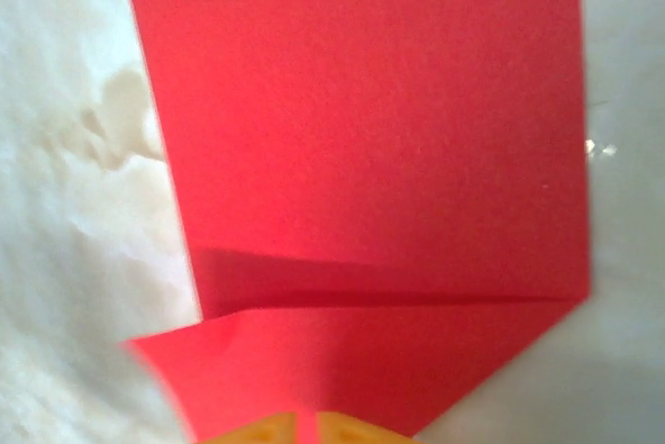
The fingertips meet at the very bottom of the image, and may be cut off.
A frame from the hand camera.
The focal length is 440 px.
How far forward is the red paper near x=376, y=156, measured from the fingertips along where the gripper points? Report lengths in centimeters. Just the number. 1.6
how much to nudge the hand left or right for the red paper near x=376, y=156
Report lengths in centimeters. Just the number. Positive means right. 1.3
